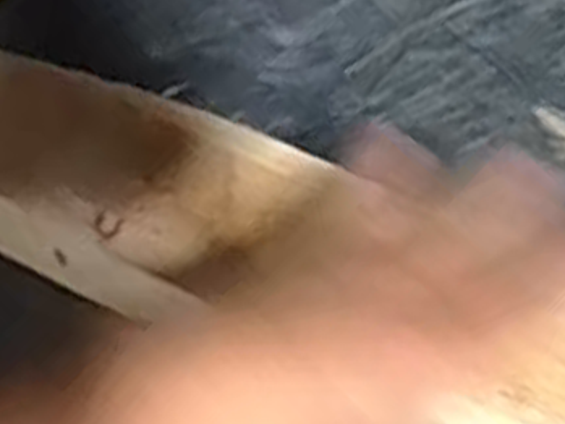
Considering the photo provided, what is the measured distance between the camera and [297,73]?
0.625 metres

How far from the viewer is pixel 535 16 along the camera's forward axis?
64.1cm

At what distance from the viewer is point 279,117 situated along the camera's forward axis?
612 millimetres

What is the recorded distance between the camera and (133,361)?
35.3cm

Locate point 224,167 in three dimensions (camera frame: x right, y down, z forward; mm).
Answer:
(-24, -18, 521)

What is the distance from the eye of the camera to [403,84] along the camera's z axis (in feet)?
2.034

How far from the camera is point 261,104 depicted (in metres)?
0.617

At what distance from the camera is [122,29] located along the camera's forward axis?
630 millimetres

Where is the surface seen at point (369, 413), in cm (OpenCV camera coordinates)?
(2.5, 5.9, 36.3)

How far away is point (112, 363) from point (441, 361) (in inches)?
3.81

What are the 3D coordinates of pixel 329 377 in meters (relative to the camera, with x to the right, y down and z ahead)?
(0.014, 0.048, 0.361)

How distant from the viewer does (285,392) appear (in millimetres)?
357

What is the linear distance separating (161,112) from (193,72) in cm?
9.9

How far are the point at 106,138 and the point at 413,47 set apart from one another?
0.182 metres

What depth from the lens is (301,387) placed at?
35.9cm
